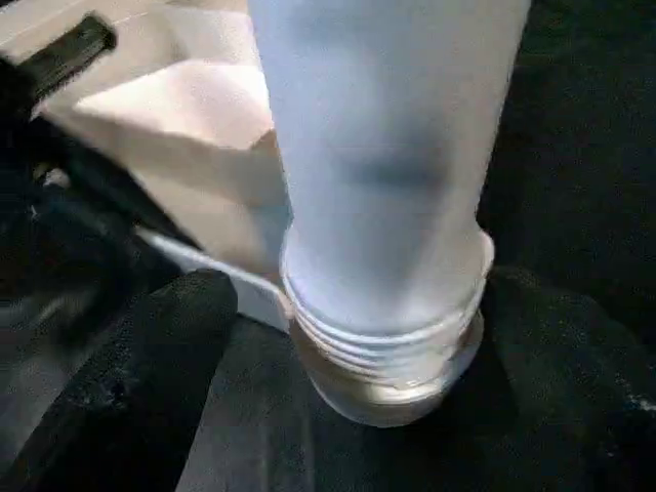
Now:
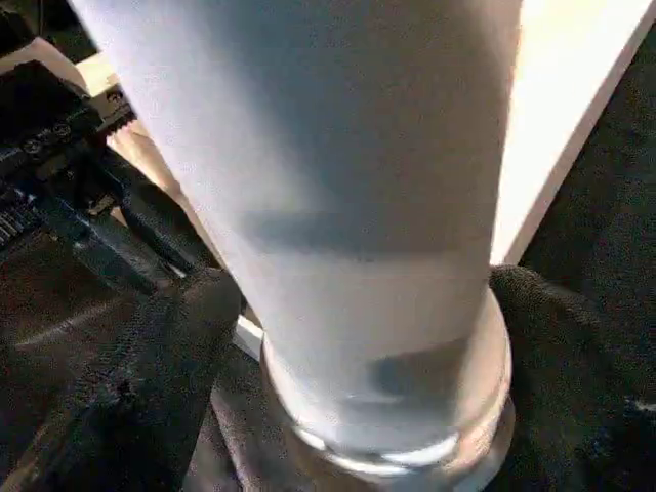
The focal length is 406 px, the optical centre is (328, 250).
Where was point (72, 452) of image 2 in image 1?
on the gripper
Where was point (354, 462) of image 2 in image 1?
moved
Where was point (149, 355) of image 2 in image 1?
on the gripper
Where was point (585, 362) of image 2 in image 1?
on the gripper
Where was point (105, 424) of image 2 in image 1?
on the gripper
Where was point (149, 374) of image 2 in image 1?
on the gripper
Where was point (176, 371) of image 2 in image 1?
on the gripper
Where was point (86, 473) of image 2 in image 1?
on the gripper
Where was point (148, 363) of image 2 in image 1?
on the gripper
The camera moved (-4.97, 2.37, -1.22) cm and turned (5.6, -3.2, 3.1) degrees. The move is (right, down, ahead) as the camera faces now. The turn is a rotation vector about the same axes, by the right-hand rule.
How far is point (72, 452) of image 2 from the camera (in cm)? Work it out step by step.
Same point in image 1: it moves with the camera, so can't triangulate
Estimated depth: about 5.5 cm
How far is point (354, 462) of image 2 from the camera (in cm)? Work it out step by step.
Same point in image 1: it moved, so can't triangulate
Estimated depth: about 7.5 cm
